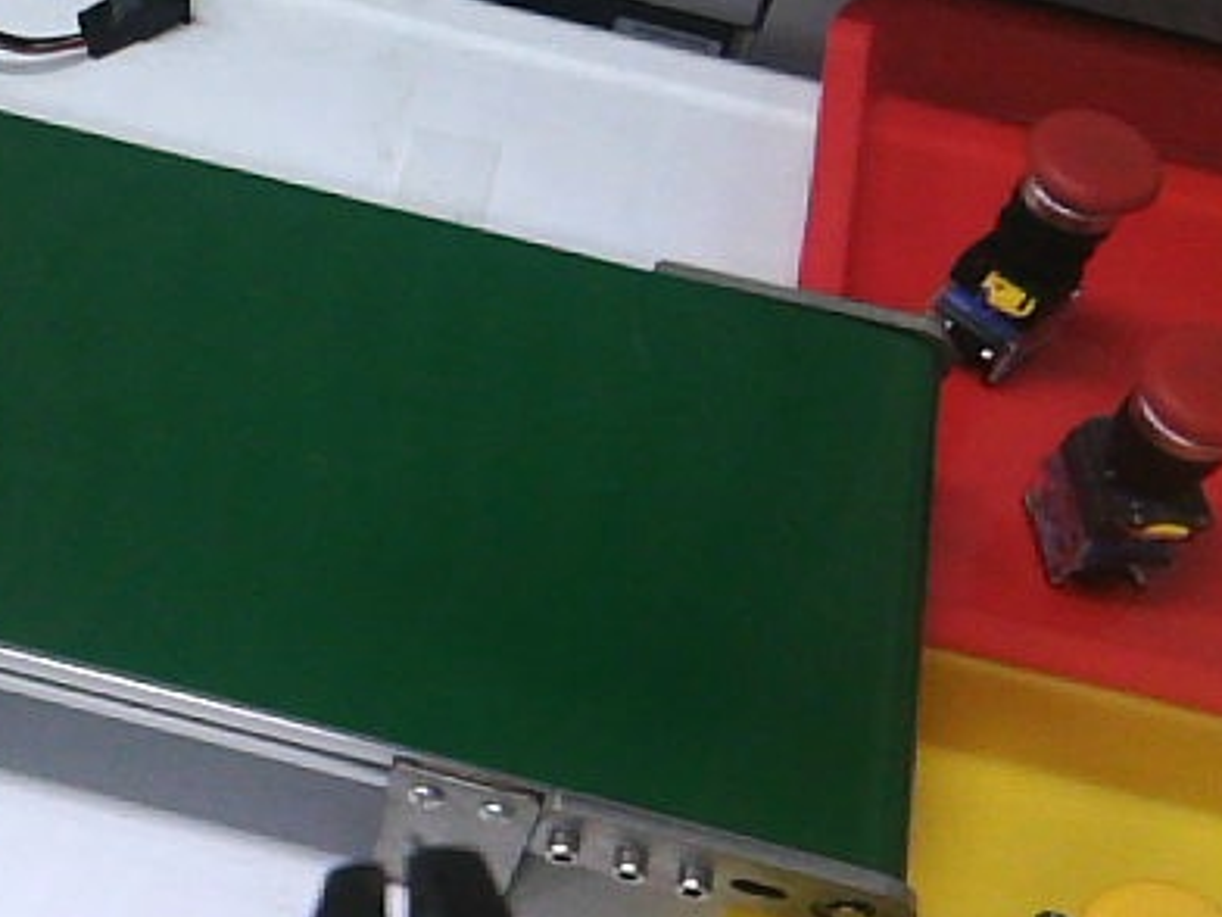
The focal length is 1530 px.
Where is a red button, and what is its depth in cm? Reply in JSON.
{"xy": [1098, 166], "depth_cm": 42.2}
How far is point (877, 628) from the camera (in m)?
0.35
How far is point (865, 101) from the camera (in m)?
0.50
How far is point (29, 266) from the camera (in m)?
0.38
